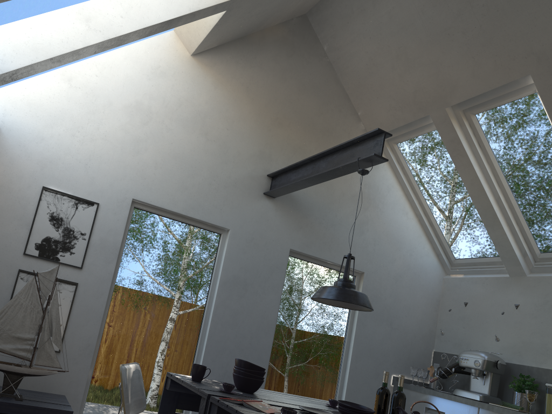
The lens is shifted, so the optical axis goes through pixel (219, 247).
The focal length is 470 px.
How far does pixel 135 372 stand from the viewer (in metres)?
3.25

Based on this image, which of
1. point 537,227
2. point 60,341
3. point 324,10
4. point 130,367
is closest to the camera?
point 130,367

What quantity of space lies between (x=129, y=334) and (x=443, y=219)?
3.76 metres

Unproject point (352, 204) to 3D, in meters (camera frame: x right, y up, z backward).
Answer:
(1.48, 0.47, -5.18)

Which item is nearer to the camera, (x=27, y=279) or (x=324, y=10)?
(x=27, y=279)

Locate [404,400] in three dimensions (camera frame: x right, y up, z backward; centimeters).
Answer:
(119, -99, -304)

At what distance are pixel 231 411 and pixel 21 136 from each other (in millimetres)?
2790

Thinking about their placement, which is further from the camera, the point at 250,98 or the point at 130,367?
the point at 250,98

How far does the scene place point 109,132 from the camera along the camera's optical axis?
4.14 metres

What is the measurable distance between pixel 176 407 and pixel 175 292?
1.21m

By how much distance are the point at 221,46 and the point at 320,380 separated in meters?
3.53

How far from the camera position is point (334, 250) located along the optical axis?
5028mm

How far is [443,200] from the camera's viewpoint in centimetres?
526

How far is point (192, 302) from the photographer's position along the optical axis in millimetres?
4428

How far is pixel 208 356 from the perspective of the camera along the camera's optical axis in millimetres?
4358

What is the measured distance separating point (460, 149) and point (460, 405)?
8.00 ft

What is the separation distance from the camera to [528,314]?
15.2ft

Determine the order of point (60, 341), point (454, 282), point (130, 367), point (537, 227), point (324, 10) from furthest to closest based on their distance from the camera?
1. point (454, 282)
2. point (324, 10)
3. point (537, 227)
4. point (60, 341)
5. point (130, 367)

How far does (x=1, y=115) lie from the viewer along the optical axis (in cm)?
379

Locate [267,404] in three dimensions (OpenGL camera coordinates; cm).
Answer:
(27, -90, -270)

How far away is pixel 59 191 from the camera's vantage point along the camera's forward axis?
392 cm

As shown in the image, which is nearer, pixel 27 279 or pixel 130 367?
pixel 130 367

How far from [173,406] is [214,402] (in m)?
0.89
